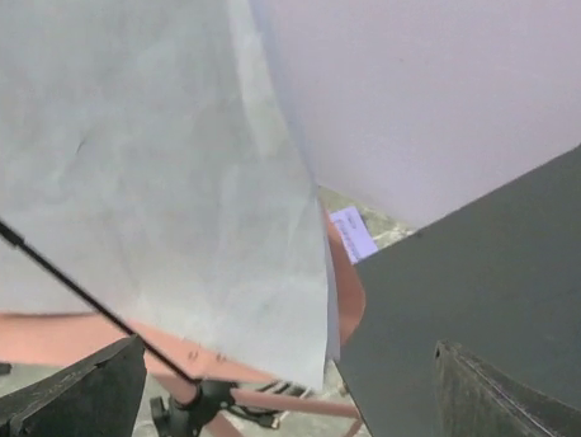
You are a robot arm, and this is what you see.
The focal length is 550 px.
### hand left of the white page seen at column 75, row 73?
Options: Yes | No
No

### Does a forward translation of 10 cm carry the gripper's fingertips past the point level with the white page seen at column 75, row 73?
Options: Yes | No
Yes

